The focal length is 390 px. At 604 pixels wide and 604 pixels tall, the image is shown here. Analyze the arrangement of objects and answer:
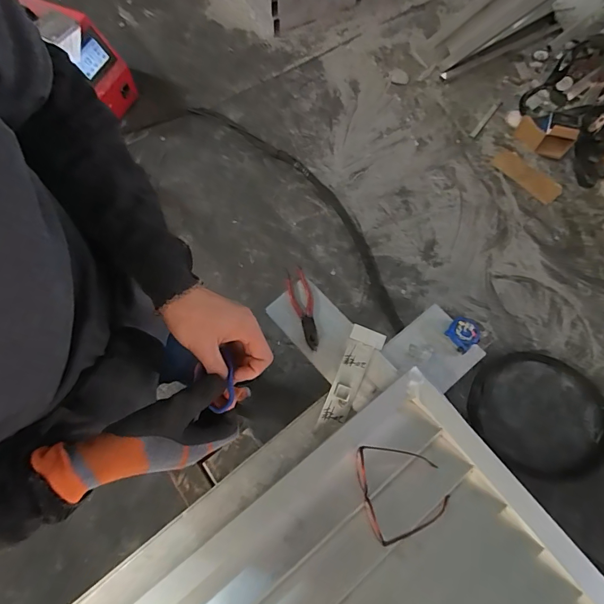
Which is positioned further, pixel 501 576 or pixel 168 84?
pixel 168 84

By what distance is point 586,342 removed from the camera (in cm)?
145.0

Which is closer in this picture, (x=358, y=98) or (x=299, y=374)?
(x=299, y=374)

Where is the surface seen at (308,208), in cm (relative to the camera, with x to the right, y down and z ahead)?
(2.6, -39.8, 164.8)

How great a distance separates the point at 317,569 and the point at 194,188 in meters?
1.504

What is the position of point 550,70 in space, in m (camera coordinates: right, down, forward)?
(1.167, -1.087, 1.813)

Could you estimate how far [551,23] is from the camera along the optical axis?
6.018 ft

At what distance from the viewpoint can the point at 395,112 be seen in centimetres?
181.0

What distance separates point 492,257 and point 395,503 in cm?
121.2

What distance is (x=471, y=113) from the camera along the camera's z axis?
179.6 centimetres

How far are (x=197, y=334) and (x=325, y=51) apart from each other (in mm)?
2069

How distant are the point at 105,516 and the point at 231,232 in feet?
3.541

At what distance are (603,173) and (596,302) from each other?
0.585 metres

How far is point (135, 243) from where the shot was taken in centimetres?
38.9

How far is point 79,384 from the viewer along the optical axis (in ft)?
1.346

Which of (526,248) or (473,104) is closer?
(526,248)

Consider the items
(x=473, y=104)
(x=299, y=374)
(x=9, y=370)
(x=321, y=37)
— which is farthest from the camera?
(x=321, y=37)

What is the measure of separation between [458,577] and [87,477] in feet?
2.018

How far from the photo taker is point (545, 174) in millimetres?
1684

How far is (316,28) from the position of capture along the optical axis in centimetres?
202.5

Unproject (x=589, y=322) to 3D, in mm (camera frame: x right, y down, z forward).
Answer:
(1098, 78, 1476)

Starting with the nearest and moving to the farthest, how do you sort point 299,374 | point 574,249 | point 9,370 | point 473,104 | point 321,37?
point 9,370 → point 299,374 → point 574,249 → point 473,104 → point 321,37

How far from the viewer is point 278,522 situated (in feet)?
2.161
